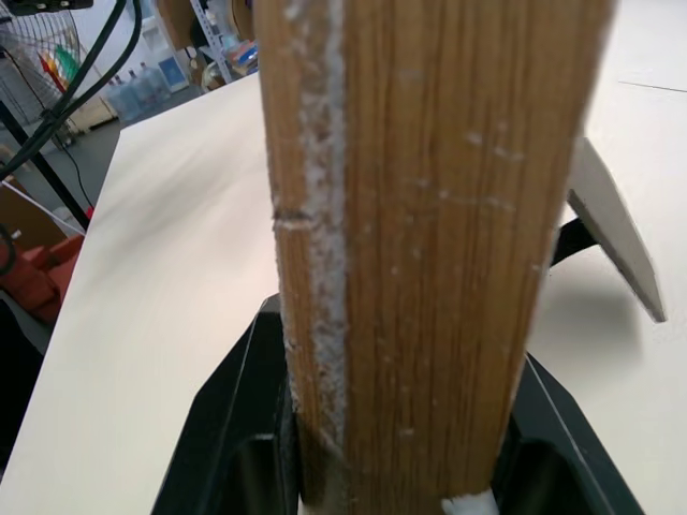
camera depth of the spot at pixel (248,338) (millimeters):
70
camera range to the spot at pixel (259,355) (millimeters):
67
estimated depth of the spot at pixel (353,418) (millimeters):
55
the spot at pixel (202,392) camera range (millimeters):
62
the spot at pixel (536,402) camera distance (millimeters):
62
